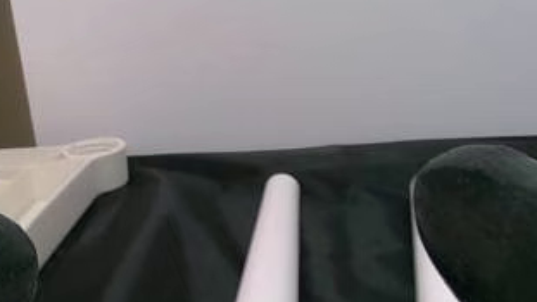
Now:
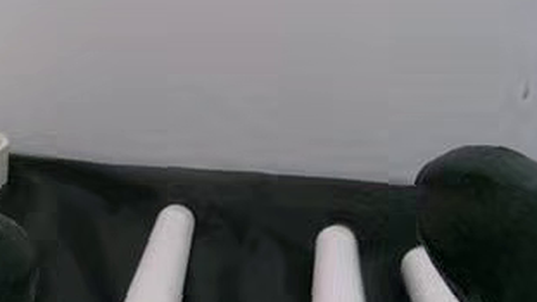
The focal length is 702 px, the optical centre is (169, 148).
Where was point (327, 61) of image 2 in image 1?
[393, 35]
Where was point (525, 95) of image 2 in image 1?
out of view
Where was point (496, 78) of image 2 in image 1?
out of view
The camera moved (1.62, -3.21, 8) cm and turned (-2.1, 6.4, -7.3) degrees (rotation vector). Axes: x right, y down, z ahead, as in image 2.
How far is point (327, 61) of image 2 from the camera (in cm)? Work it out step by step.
Same point in image 1: (393, 35)
Lens distortion: small
Without the rotation = (393, 35) rotated by (2.1, -6.4, 7.3) degrees = (324, 36)
Shift in y = 36 - 61 = -25 px
Pixels from centre = 36 - 148 = -112 px
Depth = (focal length * move down - pixels from centre * move ahead) / shift = (702 * (-3.21) - (-112) * 8) / (-25) = (-2253.42 - (-896)) / (-25) = -1357.42 / (-25) = 54.3 cm
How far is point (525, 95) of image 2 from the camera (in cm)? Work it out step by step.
Same point in image 1: out of view, so can't triangulate
Estimated depth ≈ 53.5 cm
